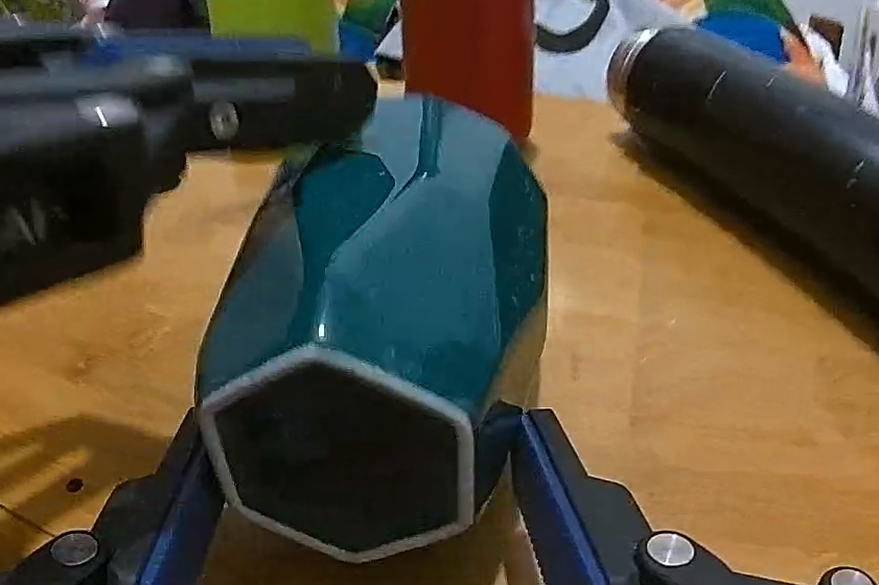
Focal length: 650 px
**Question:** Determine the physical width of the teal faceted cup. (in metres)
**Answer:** 0.047m.

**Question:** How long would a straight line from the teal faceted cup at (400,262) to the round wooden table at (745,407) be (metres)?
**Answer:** 0.127m.

